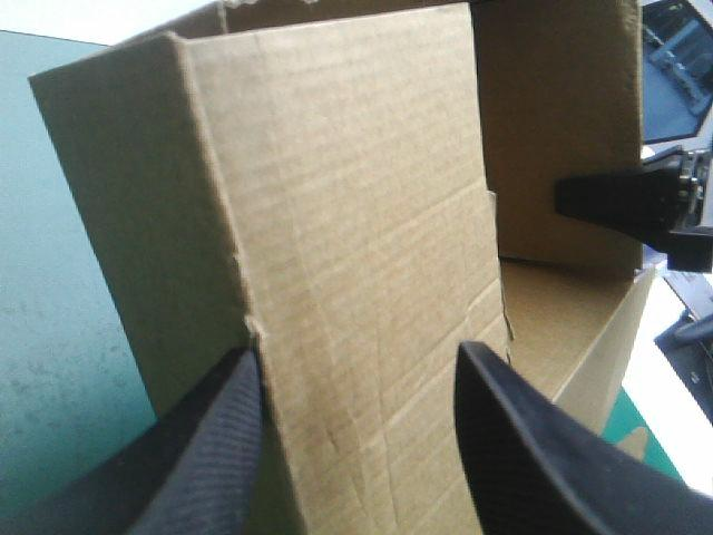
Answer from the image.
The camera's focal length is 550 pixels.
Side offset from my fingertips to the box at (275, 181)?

Left 1.8 cm

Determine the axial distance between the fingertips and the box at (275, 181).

1.5 cm

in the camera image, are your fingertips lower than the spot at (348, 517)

No

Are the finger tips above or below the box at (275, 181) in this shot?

Below

